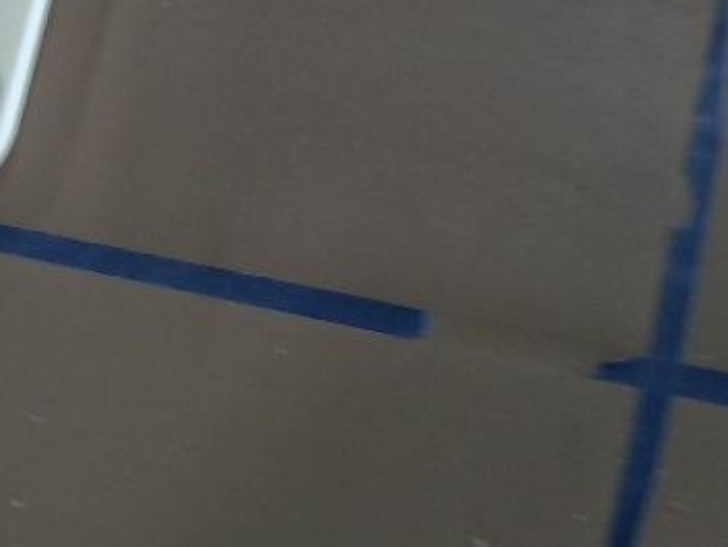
<question>Could you estimate how far the spot at [188, 481] is from the camera?</question>
<answer>Around 12.2 in.</answer>
<question>Find the distance between the spot at [180, 318] and the spot at [706, 343].</question>
<answer>Around 6.5 in.</answer>
<question>I want to know how far the spot at [196, 531] is from the camera.</question>
<answer>Around 12.1 in.</answer>
<question>What's the camera's distance to the spot at [180, 318]?</question>
<answer>Around 12.3 in.</answer>
<question>Distance of the spot at [151, 527] from the lens?</question>
<answer>Around 12.1 in.</answer>
<question>Now find how far the spot at [151, 527] is from the spot at [196, 531].</question>
<answer>Around 0.6 in.</answer>
<question>What's the straight distance from the spot at [188, 481] over to the spot at [467, 38]?</question>
<answer>Around 6.7 in.</answer>
